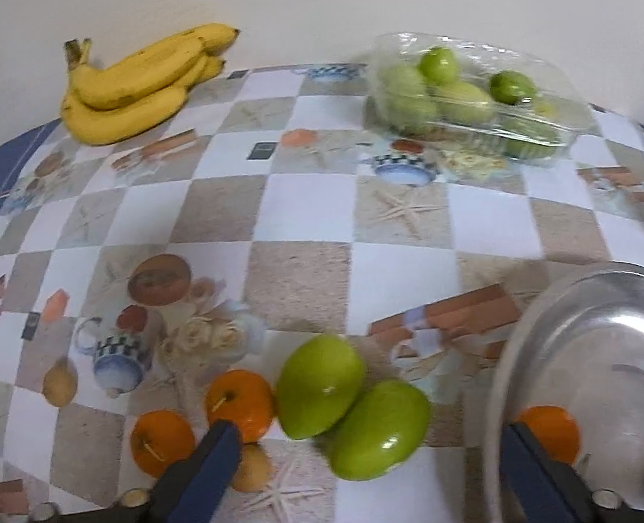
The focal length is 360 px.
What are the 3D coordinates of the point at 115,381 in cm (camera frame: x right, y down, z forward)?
(-13.8, 7.1, 19.9)

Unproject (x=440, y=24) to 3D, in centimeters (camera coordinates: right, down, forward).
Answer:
(11.7, -26.9, 32.3)

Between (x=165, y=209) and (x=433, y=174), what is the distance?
0.690 feet

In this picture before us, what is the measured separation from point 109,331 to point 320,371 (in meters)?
0.160

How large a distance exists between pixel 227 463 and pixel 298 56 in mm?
418

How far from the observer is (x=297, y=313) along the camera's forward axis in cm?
21.2

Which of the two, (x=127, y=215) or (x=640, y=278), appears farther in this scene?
(x=127, y=215)

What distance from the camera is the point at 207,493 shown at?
7.5 cm

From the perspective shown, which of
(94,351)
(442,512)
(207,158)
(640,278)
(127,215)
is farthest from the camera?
(207,158)

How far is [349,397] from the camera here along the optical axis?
0.513ft

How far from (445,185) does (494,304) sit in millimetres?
101

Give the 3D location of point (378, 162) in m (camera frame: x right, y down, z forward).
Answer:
(0.042, -0.079, 0.275)

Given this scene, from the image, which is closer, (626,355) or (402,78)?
(626,355)

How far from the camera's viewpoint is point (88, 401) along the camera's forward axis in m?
0.193

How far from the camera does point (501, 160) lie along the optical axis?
10.74 inches

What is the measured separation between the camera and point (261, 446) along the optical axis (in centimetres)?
17.1

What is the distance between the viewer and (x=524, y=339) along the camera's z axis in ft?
0.518

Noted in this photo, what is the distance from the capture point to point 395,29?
339 millimetres

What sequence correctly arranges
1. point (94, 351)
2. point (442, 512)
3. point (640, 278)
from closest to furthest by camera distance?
point (442, 512) < point (640, 278) < point (94, 351)

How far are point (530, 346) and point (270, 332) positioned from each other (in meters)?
0.147

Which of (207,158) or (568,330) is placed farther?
(207,158)

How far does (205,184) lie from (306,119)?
109 mm

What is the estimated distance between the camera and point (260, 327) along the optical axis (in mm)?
210
